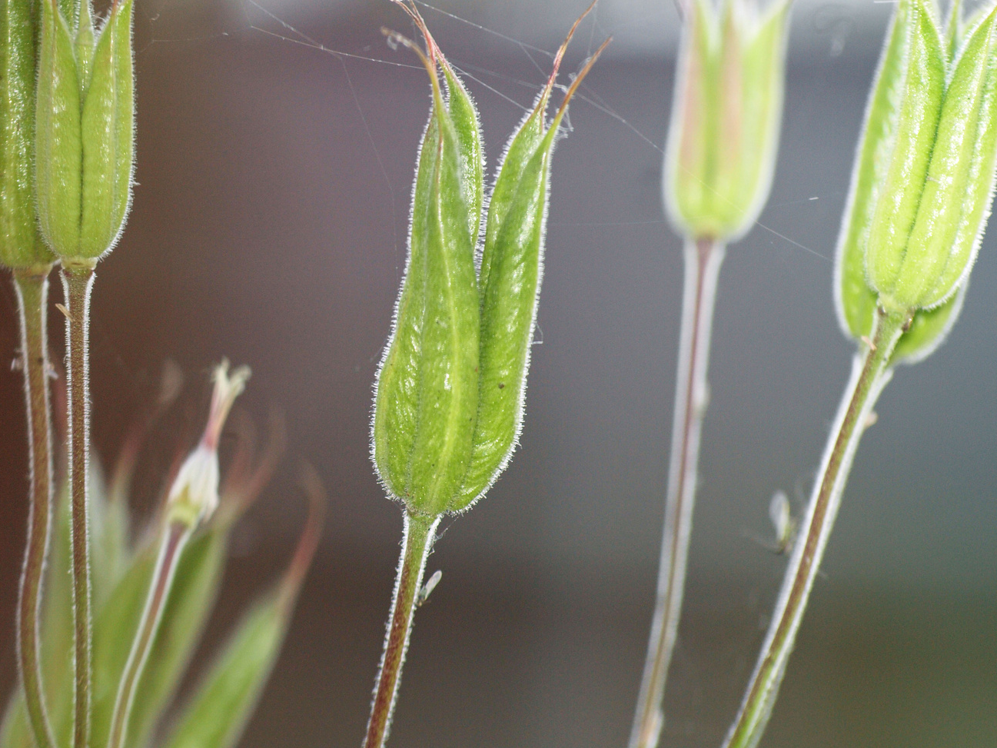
**Question:** Range to the ribbed seed pod seen at (461, 304) (cm)? Tell me briefly.
**Answer:** About 5.1 centimeters from the camera.

**Question:** Report the longest visible dimension of the ribbed seed pod seen at (461, 304). Measure in cm. Tell me briefly.
**Answer:** 2.4 centimeters end to end.

**Question:** Need depth of the small white flower seen at (204, 459) from the camera. Measure in cm. Tell me briefly.
**Answer:** Close to 6.3 centimeters.

**Question:** What distance separates the small white flower seen at (204, 459) from the ribbed seed pod seen at (461, 304) (cm)? Answer in a sentence.
**Answer:** The distance is about 2.1 centimeters.

